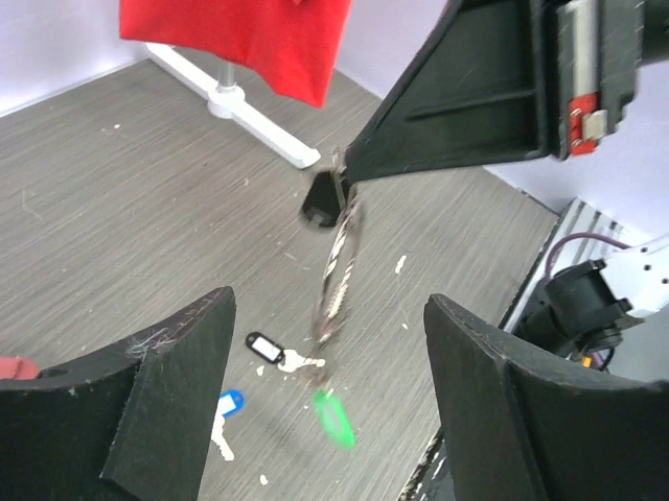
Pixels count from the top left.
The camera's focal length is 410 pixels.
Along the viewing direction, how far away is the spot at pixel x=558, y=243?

Approximately 603 mm

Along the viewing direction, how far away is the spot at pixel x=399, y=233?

Approximately 590 mm

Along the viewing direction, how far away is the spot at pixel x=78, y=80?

Approximately 626 mm

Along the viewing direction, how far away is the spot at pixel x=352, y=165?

Approximately 178 mm

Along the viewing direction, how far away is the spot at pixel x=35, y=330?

Approximately 421 mm

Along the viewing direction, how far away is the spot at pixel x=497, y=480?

Approximately 85 mm

